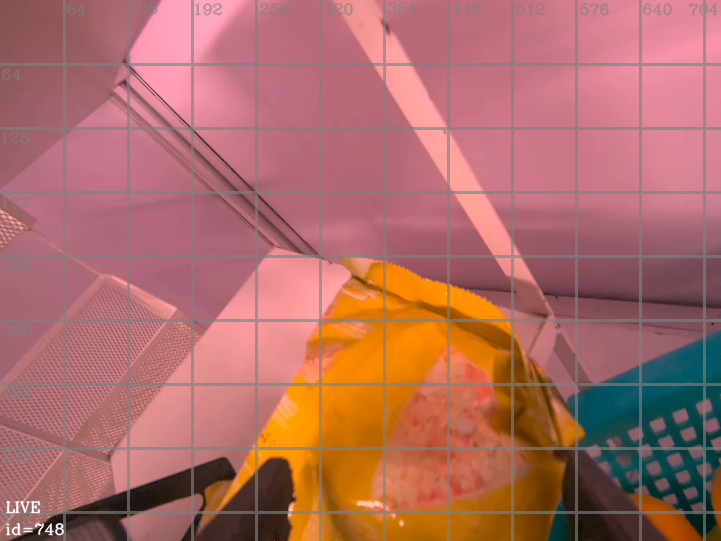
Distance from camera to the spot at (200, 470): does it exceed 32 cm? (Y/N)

N

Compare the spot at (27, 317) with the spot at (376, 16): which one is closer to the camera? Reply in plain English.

Comparing the spot at (27, 317) with the spot at (376, 16), the nearer to the camera is the spot at (376, 16).

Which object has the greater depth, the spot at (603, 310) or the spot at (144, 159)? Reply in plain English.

Seen from the camera, of the spot at (603, 310) and the spot at (144, 159) the further one is the spot at (144, 159).

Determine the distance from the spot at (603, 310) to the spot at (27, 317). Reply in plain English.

The vector from the spot at (603, 310) to the spot at (27, 317) has a length of 54.3 cm.

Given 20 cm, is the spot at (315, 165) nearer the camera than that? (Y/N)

N

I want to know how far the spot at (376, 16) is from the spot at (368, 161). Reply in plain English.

Taking depth into account, the spot at (376, 16) and the spot at (368, 161) are 27.5 cm apart.

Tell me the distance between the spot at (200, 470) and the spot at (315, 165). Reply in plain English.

From the spot at (200, 470) to the spot at (315, 165) it is 29.7 cm.

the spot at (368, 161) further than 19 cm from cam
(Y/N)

Y

